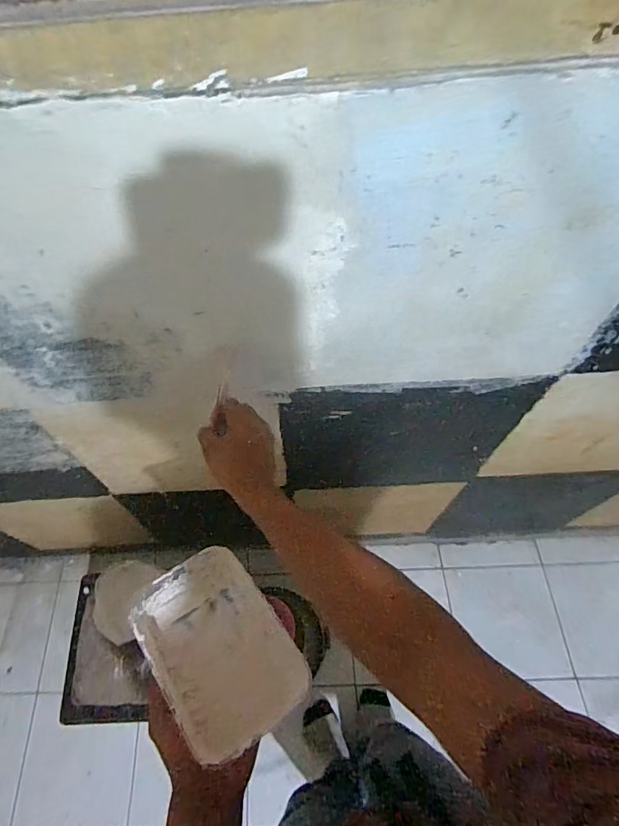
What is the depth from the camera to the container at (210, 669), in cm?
44.3
